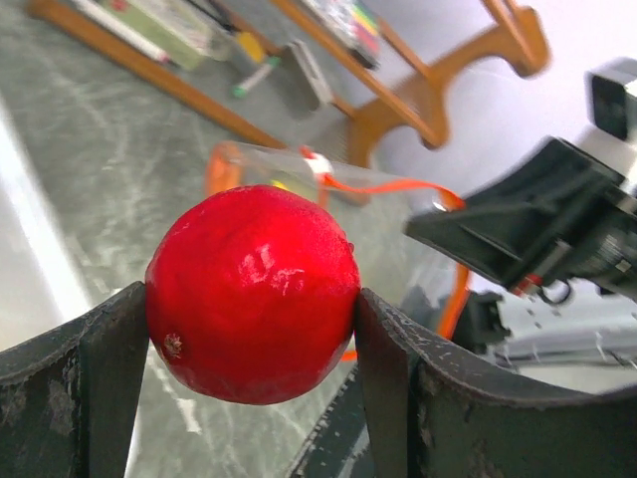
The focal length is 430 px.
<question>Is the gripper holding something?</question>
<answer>Yes, it is.</answer>
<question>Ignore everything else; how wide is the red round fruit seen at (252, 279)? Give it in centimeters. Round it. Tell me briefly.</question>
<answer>The width across the red round fruit seen at (252, 279) works out to 6 centimeters.</answer>
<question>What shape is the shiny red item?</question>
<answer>It is round, roughly like a ball.</answer>
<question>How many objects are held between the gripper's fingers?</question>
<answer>There is one object between the fingers.</answer>
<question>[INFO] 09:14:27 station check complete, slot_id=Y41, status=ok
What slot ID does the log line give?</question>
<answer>Y41</answer>
